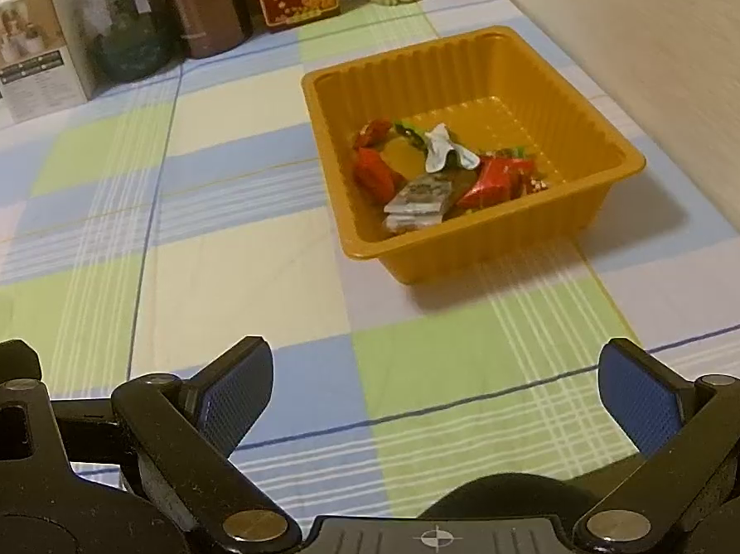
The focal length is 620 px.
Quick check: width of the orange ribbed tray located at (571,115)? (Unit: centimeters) About 21.6 cm
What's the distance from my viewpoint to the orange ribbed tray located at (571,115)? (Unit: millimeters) About 490 mm
